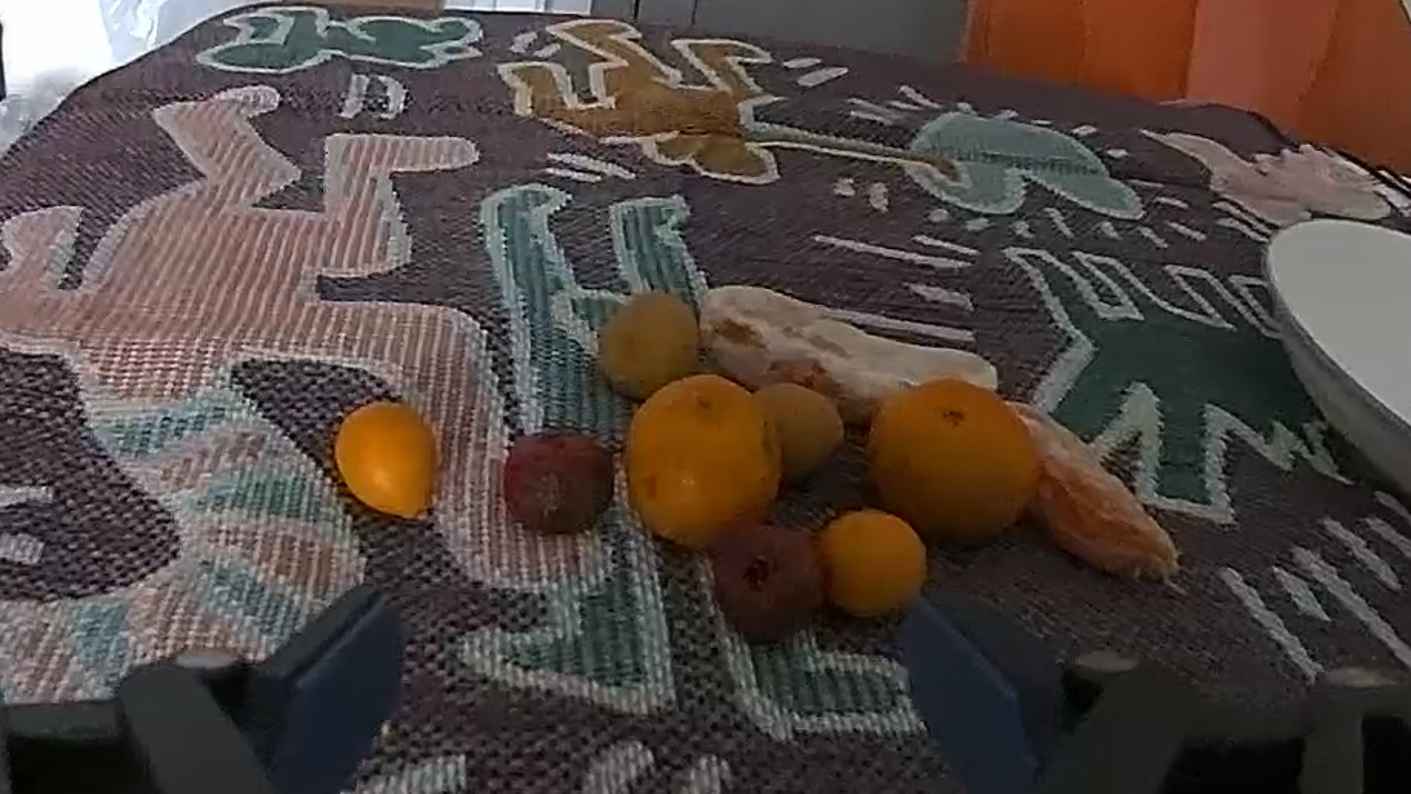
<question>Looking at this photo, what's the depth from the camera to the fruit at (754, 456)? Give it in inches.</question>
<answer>10.0 inches, roughly.</answer>
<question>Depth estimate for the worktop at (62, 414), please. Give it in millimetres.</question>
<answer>I'd estimate 264 millimetres.</answer>
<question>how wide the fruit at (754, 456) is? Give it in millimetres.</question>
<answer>Close to 37 millimetres.</answer>
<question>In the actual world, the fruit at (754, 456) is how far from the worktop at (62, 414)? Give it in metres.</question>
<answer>Close to 0.174 metres.</answer>
